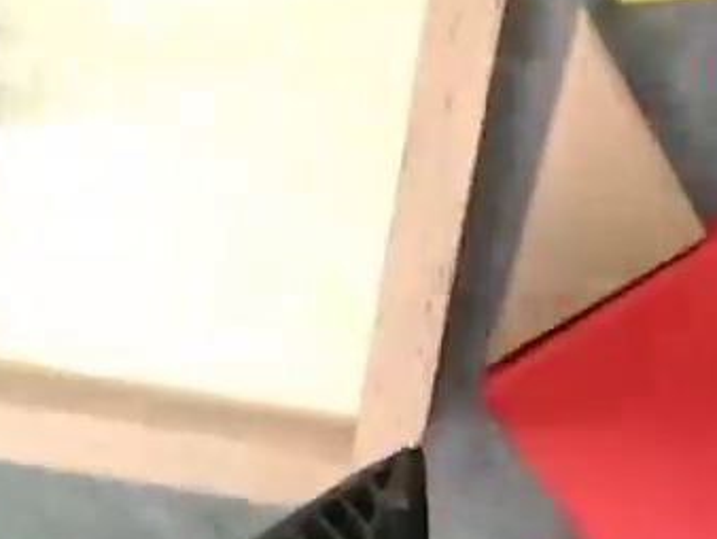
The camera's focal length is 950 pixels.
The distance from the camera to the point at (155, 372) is 0.144 m.
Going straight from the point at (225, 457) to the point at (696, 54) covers 0.085 m.
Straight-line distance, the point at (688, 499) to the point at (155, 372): 0.079 m.
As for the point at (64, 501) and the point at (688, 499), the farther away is the point at (64, 501).
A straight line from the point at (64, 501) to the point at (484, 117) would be 0.088 m long.
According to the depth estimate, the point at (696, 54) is 0.125 m from the camera.
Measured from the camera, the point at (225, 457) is 0.138 m away.
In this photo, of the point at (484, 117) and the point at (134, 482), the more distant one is the point at (134, 482).
